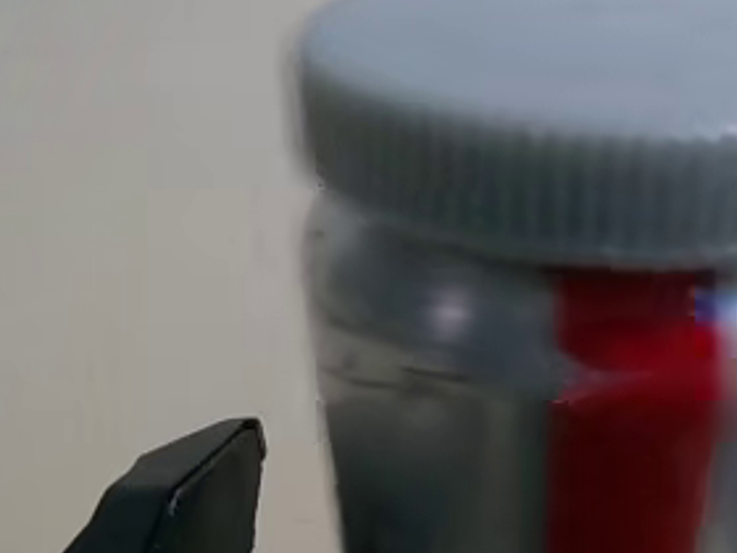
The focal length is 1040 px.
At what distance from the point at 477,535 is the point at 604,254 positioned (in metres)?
0.027

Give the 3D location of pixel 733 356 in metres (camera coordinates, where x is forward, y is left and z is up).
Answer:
(0.075, -0.028, -0.006)

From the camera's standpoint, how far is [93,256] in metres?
0.311

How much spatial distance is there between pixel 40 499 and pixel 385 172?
15.9 cm

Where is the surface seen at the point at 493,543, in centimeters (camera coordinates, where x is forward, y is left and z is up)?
(8.5, -1.1, -2.2)

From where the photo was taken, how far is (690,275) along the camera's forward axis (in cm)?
7.5

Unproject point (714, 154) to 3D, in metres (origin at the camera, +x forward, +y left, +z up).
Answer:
(0.070, -0.024, 0.008)

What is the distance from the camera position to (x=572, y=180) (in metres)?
0.072

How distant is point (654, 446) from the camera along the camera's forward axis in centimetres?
7.7

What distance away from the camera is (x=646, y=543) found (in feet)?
0.267

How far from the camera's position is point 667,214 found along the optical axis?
0.236ft

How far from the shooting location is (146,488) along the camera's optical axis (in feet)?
0.339

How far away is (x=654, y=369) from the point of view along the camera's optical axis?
0.245ft

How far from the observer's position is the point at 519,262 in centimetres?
7.7

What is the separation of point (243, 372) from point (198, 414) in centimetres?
2.0
